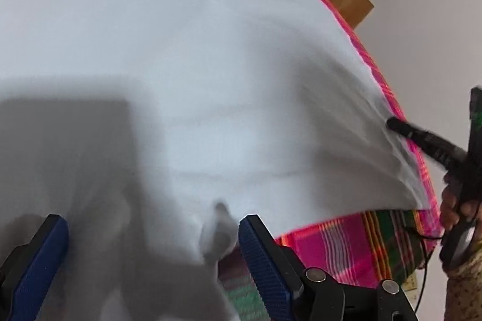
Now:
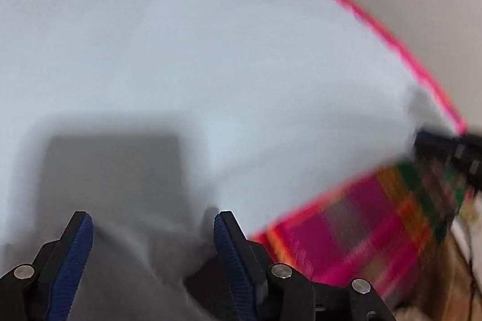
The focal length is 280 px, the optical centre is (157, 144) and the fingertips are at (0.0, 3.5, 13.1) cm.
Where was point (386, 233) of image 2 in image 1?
[363, 267]
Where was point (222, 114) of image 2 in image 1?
[242, 126]
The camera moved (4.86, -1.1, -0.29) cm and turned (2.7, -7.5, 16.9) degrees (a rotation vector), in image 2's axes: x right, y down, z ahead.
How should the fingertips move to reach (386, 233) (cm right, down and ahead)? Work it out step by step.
Match in image 1: (363, 267)
Lens distortion: too large to triangulate
Depth by eye ≈ 13.8 cm
Right of the camera ≈ 15.9 cm
Down from the camera ≈ 6.2 cm
From the fingertips = (right, down, depth) - fingertips = (15.9, 6.2, 13.8) - (0.0, 3.5, 13.1) = (15.9, 2.7, 0.7) cm
Is that point where the fingertips would close? no
